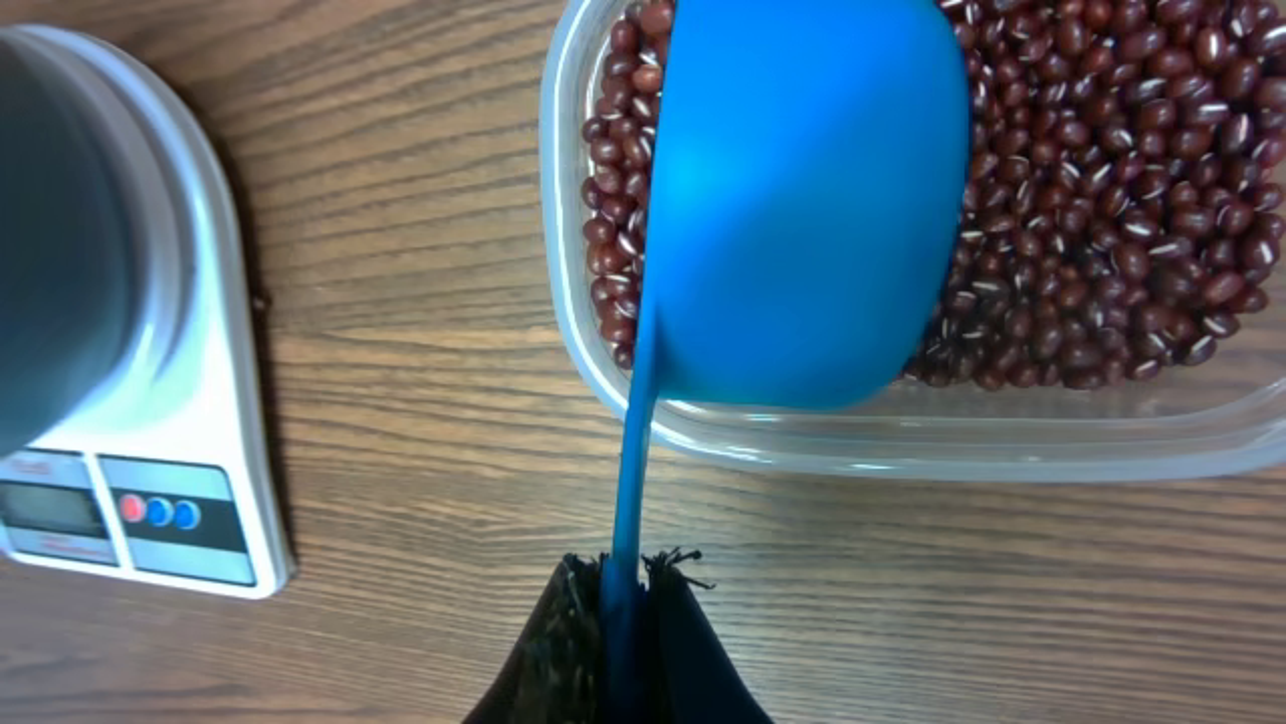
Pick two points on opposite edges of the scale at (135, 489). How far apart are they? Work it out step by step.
Actual span ≈ 20.9 cm
Edges: (147, 69), (147, 582)
Span in pixels = 582 − 69 = 513 px
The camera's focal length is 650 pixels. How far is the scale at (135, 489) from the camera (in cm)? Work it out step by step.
Depth = focal length × actual span ÷ span in pixels = 650 × 20.9 ÷ 513 = 26.5 cm
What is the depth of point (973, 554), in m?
0.203
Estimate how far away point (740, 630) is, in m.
0.228
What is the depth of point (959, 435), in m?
0.132
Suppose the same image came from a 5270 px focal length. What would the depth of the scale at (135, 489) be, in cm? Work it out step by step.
Depth = focal length × actual span ÷ span in pixels = 5270 × 20.9 ÷ 513 = 214.7 cm
